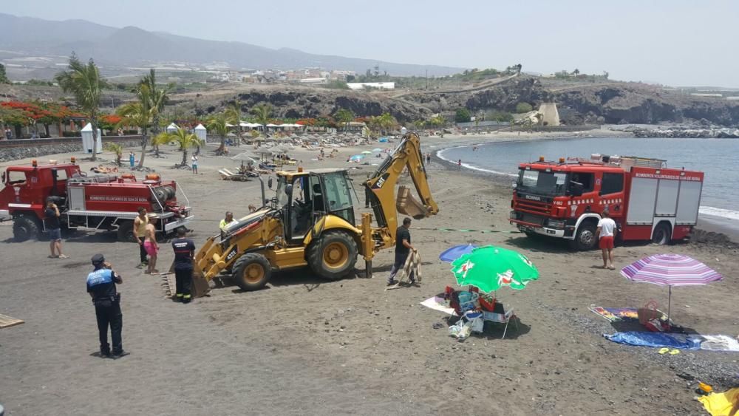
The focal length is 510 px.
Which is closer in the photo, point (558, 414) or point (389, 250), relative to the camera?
point (558, 414)

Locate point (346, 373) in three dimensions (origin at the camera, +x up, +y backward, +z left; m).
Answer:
(-2.26, -6.99, 0.31)

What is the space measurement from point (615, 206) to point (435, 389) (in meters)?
10.7

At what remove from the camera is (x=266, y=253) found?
10.8 meters

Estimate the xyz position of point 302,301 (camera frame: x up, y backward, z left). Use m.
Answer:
(-1.82, -10.00, 1.31)

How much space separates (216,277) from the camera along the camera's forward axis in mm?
11445

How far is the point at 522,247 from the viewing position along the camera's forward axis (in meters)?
15.3

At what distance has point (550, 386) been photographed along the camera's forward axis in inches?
260

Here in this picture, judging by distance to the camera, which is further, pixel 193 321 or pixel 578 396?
pixel 193 321

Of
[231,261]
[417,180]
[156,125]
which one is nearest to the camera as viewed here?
[231,261]

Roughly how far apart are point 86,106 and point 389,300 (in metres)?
31.3

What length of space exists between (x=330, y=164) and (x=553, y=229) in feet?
105

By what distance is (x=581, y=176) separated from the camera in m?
14.3

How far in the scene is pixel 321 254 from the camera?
11.0 meters

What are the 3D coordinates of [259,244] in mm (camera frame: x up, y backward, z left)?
(-763, -10781, 2312)

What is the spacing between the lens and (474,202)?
2588 centimetres

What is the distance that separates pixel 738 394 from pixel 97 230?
16.0 metres

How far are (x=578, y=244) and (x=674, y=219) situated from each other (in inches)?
152

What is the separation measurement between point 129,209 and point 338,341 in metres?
10.1

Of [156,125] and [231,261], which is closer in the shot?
[231,261]

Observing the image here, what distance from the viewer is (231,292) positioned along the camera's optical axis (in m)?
10.5

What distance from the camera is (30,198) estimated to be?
50.0 ft

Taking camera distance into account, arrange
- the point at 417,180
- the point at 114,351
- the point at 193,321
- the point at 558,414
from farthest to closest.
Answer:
the point at 417,180 > the point at 193,321 > the point at 114,351 > the point at 558,414
